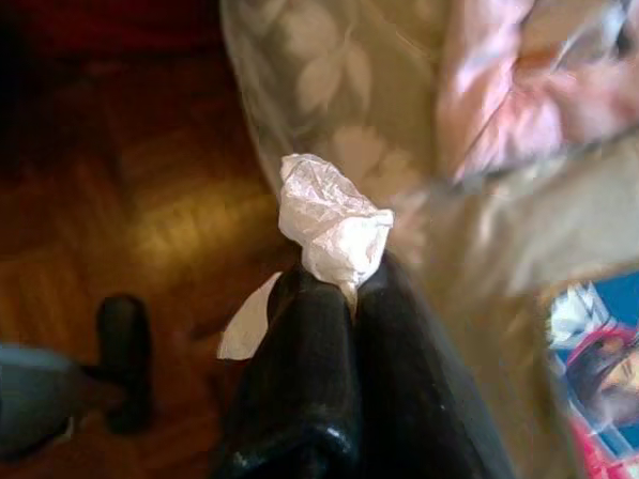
which of the point at (377, 125) and the point at (334, 278) does the camera see from farther away
the point at (377, 125)
which of the point at (348, 230) and the point at (325, 117) does the camera see from farther away
the point at (325, 117)
which of the point at (453, 237) and the point at (246, 50) does the camera see from farther away
the point at (246, 50)
how far is the point at (246, 50) from the point at (325, 117) in real life
117 millimetres
What's the z-distance of the point at (501, 138) from the camera?
226 millimetres
